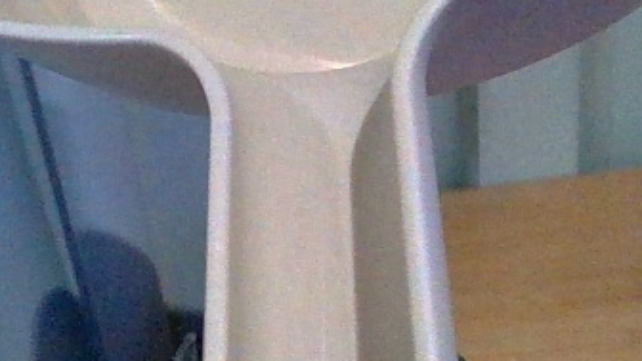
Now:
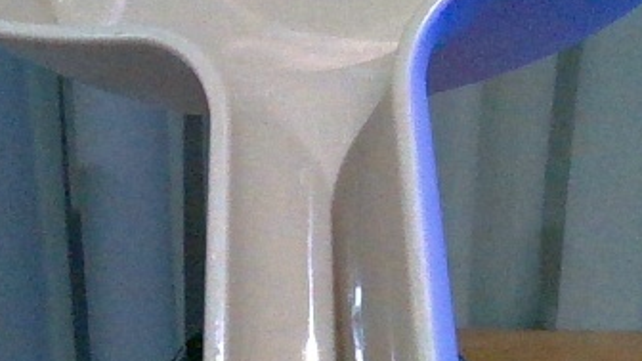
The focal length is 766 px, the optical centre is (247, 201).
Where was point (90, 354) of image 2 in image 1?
out of view
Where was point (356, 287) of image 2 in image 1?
moved
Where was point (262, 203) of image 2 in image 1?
moved
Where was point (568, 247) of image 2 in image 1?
[486, 92]
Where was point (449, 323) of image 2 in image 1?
moved
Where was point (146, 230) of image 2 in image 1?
out of view
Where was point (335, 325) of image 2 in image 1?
moved
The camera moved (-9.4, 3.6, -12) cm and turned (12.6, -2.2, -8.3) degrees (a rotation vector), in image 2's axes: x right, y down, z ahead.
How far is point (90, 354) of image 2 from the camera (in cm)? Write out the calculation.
Same point in image 1: out of view, so can't triangulate
Depth ≈ 80.8 cm
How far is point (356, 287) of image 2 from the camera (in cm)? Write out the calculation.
Same point in image 1: it moved, so can't triangulate
Depth ≈ 9.5 cm
